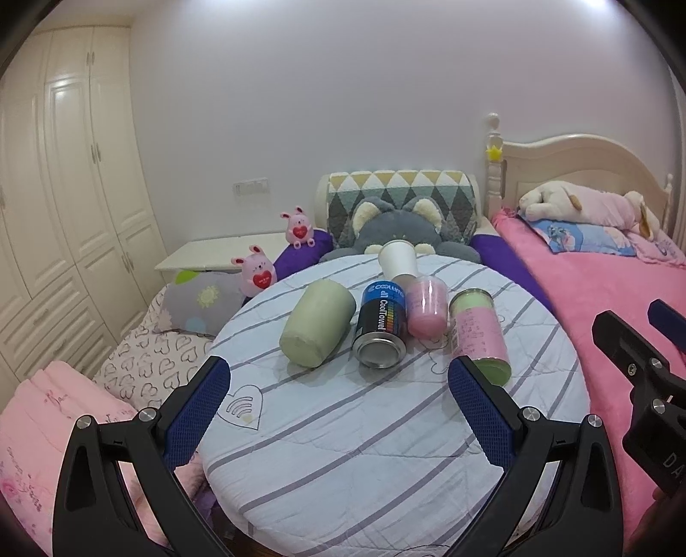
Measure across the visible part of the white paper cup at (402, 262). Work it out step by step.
Physical size ≈ 6.1 cm
Opposite edges: (382, 270), (416, 258)
Apparent size = √((416 − 382)² + (270 − 258)²) = 36 px
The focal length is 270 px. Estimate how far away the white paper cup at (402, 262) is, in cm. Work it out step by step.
Distance = focal length × physical size / apparent size = 270 × 6.1 / 36 = 45.8 cm
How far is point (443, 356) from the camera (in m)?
0.30
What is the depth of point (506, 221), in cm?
101.6
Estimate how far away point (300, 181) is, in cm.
127.5
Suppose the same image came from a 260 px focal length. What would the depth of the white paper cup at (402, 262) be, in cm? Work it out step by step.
Distance = focal length × physical size / apparent size = 260 × 6.1 / 36 = 44.1 cm
